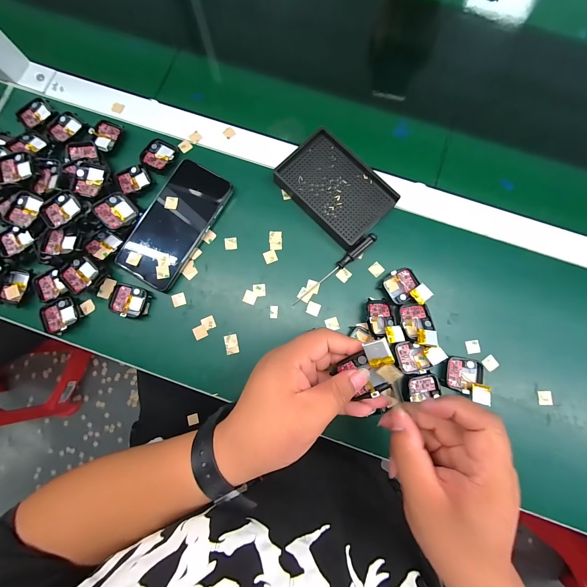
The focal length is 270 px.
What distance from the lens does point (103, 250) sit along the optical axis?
33.4 centimetres

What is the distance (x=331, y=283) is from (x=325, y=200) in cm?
10.4

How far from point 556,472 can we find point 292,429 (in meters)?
0.340

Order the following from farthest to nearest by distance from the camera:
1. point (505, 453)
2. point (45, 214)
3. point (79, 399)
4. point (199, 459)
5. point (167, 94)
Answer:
point (79, 399) → point (167, 94) → point (45, 214) → point (199, 459) → point (505, 453)

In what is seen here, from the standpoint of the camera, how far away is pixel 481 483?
0.172 metres

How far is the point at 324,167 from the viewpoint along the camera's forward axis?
347 mm

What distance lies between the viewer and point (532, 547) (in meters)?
0.965

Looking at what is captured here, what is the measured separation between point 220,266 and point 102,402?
3.259ft

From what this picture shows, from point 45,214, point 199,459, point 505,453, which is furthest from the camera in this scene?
point 45,214

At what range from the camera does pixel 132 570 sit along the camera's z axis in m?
0.175

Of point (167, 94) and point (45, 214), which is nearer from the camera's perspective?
point (45, 214)

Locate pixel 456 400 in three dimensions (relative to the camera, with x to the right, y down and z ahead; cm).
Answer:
(11.6, 7.6, 19.2)

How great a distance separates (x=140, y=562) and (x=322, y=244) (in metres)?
0.327

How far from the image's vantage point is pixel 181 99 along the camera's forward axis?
1.282 feet

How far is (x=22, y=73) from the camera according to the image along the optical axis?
376 millimetres

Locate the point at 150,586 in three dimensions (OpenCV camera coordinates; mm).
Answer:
(-86, 175, 162)

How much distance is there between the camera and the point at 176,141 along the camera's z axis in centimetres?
36.6

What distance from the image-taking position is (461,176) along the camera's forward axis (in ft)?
1.209

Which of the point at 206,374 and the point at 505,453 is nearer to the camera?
the point at 505,453

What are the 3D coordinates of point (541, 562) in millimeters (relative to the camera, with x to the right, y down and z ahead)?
(870, 941, 947)

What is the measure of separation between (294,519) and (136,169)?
42.8 centimetres

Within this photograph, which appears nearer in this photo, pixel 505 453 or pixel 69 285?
pixel 505 453

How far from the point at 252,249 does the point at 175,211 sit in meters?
0.109
